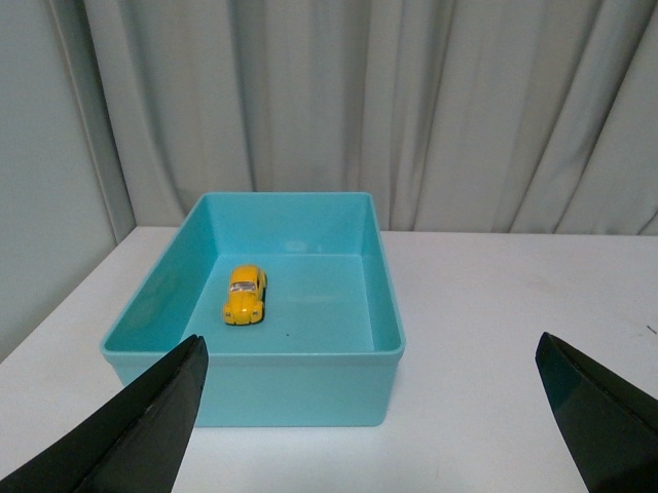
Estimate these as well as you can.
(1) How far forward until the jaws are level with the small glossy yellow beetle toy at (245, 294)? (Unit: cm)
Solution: ~31.0 centimeters
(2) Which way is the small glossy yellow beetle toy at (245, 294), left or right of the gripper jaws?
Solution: left
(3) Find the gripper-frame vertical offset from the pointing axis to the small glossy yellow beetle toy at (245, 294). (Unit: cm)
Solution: down by 21.0 centimeters
